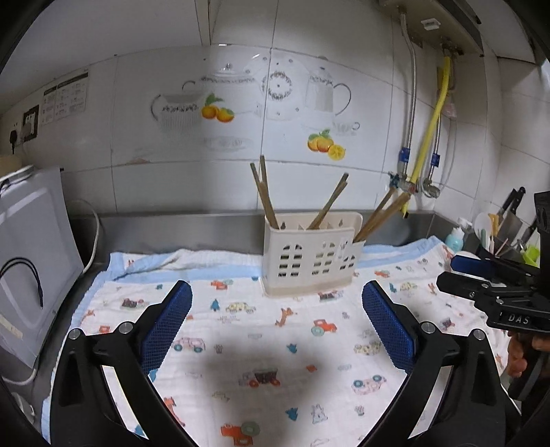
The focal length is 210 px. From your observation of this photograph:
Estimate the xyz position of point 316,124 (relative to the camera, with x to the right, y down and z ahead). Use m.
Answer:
(0.084, -0.213, 0.421)

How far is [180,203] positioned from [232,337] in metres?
0.29

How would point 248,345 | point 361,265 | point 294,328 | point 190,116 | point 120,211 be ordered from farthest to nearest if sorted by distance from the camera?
point 361,265
point 120,211
point 190,116
point 294,328
point 248,345

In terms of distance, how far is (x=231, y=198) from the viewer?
1.453ft

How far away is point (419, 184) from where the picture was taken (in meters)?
0.55

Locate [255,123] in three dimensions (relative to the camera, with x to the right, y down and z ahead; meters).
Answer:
(-0.043, -0.197, 0.390)

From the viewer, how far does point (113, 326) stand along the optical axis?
0.24 m

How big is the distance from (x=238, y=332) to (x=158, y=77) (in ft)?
1.59

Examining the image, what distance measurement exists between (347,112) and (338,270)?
0.35 metres

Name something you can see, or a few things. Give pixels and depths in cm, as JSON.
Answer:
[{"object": "patterned cloth", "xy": [241, 344], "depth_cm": 27.4}]

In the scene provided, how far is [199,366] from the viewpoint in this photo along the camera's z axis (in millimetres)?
226

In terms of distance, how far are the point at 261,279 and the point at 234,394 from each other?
0.808 feet

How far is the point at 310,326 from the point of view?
31.9 cm

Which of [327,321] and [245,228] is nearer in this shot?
[327,321]

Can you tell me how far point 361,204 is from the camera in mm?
539

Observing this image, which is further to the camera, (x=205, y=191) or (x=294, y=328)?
(x=205, y=191)

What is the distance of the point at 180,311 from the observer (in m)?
0.09

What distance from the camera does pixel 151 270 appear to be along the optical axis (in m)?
0.39
